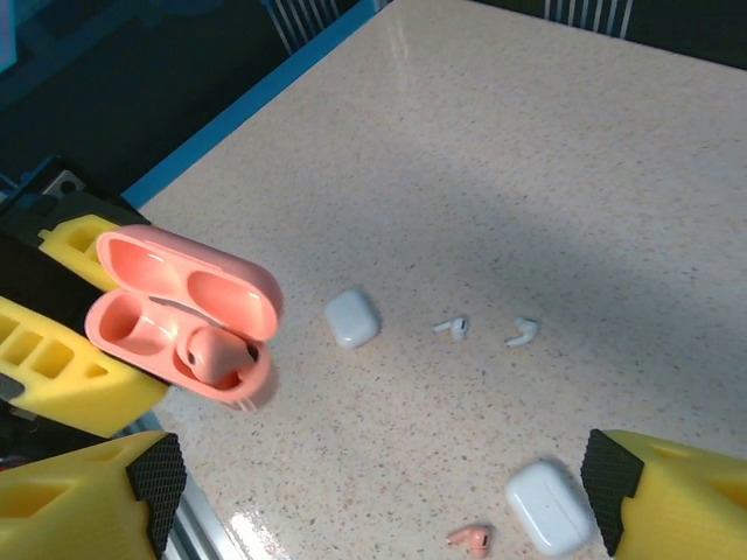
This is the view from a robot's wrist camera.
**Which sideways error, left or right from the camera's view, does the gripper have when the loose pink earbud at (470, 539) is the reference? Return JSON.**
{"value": "left"}

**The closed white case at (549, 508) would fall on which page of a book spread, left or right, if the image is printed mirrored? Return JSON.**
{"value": "left"}

